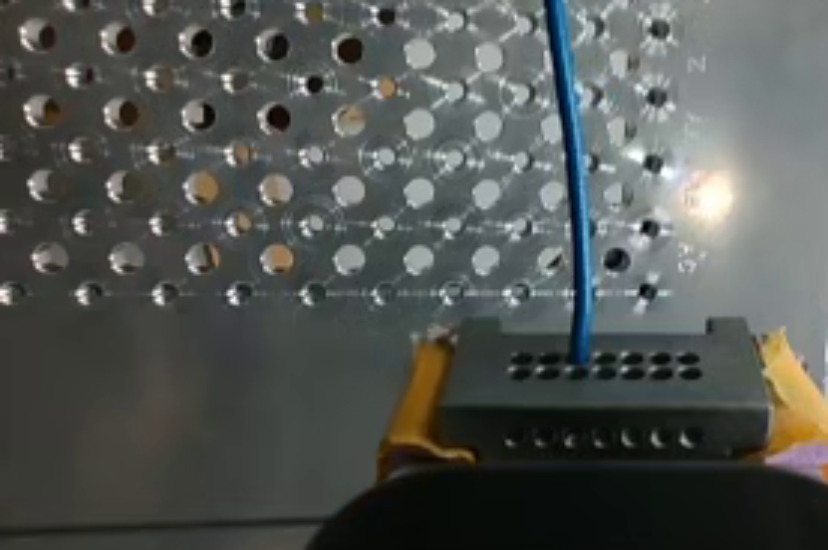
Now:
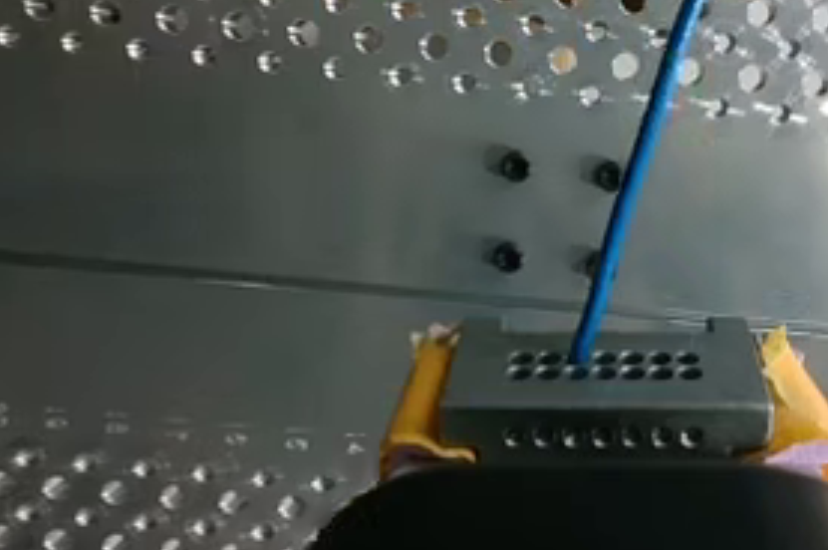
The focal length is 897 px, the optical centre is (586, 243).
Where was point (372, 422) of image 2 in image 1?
out of view
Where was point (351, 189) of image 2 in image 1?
out of view
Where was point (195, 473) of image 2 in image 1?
out of view
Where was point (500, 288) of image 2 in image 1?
out of view
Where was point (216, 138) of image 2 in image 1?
out of view
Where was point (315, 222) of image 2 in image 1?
out of view
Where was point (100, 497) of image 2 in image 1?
out of view
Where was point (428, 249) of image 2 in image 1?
out of view
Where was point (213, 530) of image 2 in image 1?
out of view
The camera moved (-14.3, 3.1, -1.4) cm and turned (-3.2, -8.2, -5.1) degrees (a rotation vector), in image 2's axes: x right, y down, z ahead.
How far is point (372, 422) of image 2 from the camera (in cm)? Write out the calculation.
Match in image 1: out of view, so can't triangulate
Depth ≈ 30.4 cm
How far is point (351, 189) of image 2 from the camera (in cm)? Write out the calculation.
Match in image 1: out of view, so can't triangulate
Depth ≈ 28.7 cm
